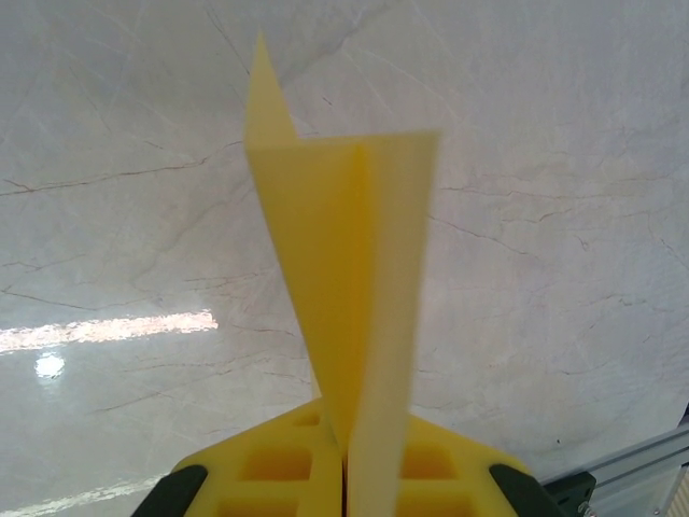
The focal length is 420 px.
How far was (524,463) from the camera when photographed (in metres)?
0.358

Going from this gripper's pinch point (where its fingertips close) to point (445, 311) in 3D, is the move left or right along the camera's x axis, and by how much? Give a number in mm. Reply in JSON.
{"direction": "right", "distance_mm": 62}

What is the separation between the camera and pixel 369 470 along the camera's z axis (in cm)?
6.2

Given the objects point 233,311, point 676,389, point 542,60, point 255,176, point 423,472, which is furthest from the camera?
point 676,389

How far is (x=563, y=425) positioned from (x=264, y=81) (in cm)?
36.8

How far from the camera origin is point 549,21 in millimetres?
215

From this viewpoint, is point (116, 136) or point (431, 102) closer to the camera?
point (116, 136)

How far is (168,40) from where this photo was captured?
0.149m

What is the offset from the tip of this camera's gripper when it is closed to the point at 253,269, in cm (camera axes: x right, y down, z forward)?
(-4.1, -3.1, 10.1)

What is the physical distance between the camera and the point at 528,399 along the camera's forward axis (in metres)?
0.326

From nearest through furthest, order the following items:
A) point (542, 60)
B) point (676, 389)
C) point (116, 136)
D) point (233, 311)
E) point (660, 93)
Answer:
point (116, 136)
point (233, 311)
point (542, 60)
point (660, 93)
point (676, 389)

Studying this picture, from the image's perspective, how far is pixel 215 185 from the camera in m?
0.174

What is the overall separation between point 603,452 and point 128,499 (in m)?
0.429

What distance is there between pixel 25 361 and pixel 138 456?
0.070 m

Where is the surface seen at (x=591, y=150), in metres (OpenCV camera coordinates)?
(0.157, -0.068, 0.261)

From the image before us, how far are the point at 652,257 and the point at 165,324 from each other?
0.359m

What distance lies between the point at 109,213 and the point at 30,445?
0.107 m

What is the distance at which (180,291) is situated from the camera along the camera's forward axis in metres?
0.183

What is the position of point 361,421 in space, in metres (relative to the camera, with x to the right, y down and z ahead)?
(0.004, 0.029, 0.077)

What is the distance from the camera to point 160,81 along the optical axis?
153mm

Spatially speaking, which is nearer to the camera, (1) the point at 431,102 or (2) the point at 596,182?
(1) the point at 431,102

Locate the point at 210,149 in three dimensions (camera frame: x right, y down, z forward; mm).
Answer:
(-51, -44, 168)

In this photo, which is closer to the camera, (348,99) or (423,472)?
(423,472)

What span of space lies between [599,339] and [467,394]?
0.134 meters

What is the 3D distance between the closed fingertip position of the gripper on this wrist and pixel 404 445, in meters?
0.026

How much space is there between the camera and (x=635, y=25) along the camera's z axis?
0.240 metres

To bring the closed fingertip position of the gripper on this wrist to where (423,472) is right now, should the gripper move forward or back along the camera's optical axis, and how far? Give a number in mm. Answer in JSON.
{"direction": "back", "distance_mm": 22}
